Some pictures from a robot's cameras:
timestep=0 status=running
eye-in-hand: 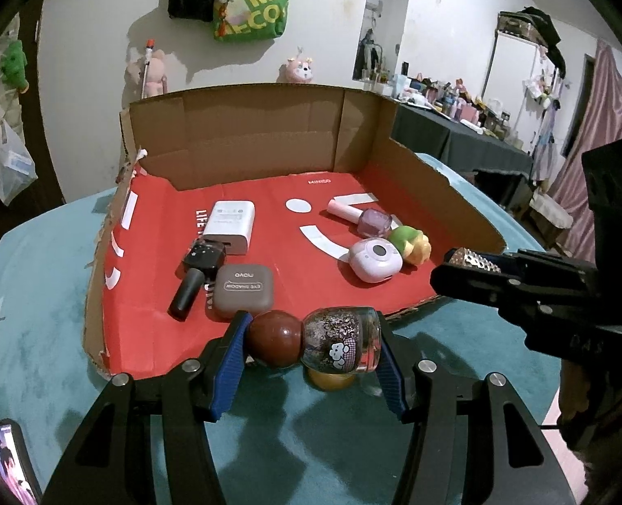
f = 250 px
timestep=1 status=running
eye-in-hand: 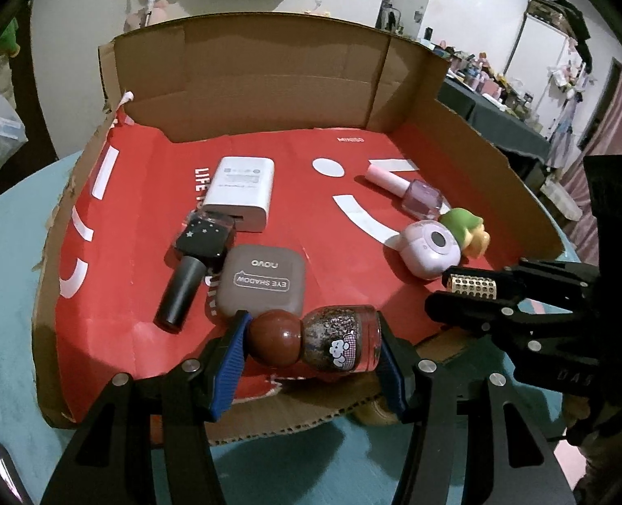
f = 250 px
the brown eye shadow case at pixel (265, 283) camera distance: 132 mm
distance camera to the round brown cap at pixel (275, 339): 94 mm
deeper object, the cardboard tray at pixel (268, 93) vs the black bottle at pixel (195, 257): the cardboard tray
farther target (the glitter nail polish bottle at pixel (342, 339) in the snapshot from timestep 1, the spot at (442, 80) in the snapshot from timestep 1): the spot at (442, 80) in the snapshot from timestep 1
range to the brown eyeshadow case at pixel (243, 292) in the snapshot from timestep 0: 185 mm
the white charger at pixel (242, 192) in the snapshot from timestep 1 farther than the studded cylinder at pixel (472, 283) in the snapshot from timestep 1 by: 35 mm
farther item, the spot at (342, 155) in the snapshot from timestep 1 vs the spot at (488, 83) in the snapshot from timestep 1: the spot at (488, 83) in the snapshot from timestep 1
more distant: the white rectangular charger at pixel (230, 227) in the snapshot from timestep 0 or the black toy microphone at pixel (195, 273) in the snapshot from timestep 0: the white rectangular charger
